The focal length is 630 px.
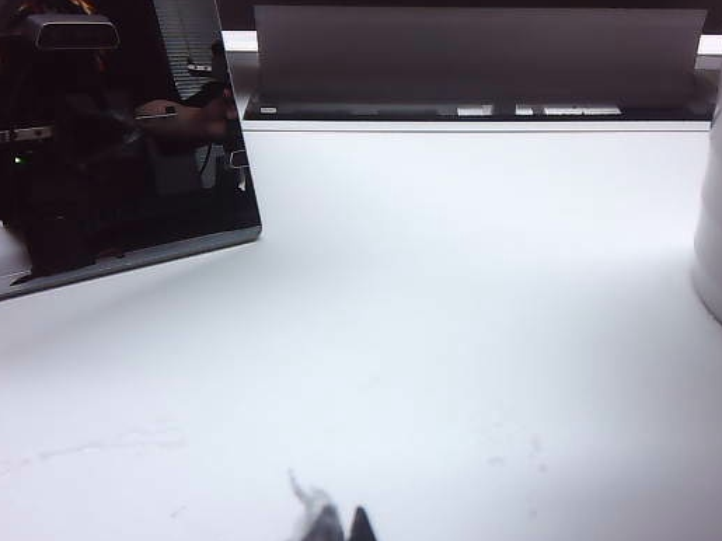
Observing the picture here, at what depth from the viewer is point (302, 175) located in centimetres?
41.4

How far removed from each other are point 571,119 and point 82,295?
0.360 m

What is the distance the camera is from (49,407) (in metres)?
0.265

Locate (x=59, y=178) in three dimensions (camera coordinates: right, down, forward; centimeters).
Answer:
(-14.1, -4.3, 31.1)

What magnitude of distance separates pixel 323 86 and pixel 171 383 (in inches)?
13.54

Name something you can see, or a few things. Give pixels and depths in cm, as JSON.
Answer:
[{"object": "dark glossy screen", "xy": [84, 124], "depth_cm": 30.5}, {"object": "bare worktop", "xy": [475, 346], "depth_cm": 28.5}]

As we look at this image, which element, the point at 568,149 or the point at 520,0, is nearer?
the point at 568,149

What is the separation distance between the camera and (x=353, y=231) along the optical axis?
0.362 m

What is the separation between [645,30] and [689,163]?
0.159 m

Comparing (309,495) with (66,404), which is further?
(66,404)

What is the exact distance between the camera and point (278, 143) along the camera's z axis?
45.0 cm

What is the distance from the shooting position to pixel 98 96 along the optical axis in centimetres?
30.2

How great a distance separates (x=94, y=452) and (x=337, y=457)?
9.1cm

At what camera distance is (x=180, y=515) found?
224 millimetres

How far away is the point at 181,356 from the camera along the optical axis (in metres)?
0.285

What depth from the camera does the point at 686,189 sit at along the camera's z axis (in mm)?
391

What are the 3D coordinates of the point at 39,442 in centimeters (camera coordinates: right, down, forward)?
(-12.2, 6.5, 25.1)

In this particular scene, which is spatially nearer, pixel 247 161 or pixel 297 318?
pixel 297 318
